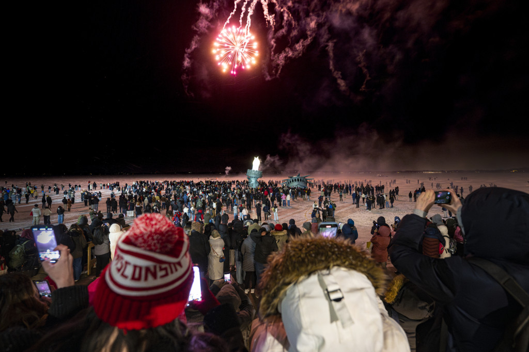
spatial distance the fur-trimmed hood at [310, 263] to the smartphone held up at [196, 286]	81cm
the red and white knit hat distance to camera	63cm
viewer distance to the fur-trimmed hood at [310, 263]	64cm
pixel [292, 276] range from camera	63cm
farther one between the smartphone held up at [196, 286] and pixel [74, 293]	the smartphone held up at [196, 286]
sensor-to-pixel [162, 264] distance	65cm
camera-to-pixel [169, 284] distance	65cm
